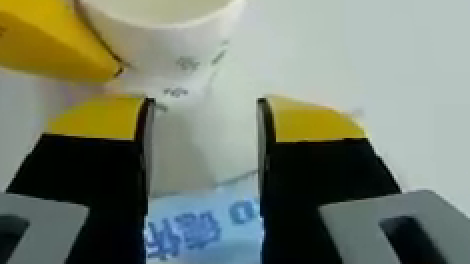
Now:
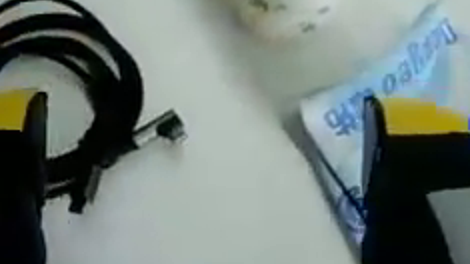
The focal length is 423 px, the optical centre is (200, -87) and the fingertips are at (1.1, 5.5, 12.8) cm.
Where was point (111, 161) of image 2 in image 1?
out of view
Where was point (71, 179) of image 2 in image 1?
out of view
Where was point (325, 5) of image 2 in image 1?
[176, 85]
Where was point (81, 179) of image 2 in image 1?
out of view
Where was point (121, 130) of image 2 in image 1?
out of view
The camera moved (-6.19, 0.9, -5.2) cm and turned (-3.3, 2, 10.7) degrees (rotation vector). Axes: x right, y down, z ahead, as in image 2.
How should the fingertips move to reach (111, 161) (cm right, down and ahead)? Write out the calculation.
Same point in image 1: out of view, so can't triangulate
Depth by eye ≈ 15.9 cm
Right of the camera ≈ -3.9 cm
Down from the camera ≈ 10.8 cm
Offset = (right, down, depth) - fingertips = (-3.9, 10.8, 15.9) - (1.1, 5.5, 12.8) = (-5.0, 5.3, 3.1) cm
Would the fingertips close on that exact spot? no
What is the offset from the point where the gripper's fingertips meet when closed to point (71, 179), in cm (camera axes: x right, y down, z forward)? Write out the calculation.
Same point in image 1: out of view, so can't triangulate
Depth by eye ≈ 15.1 cm
Right of the camera ≈ -5.6 cm
Down from the camera ≈ 11.5 cm
Offset = (right, down, depth) - fingertips = (-5.6, 11.5, 15.1) - (1.1, 5.5, 12.8) = (-6.7, 6.0, 2.3) cm
Would the fingertips close on that exact spot? no
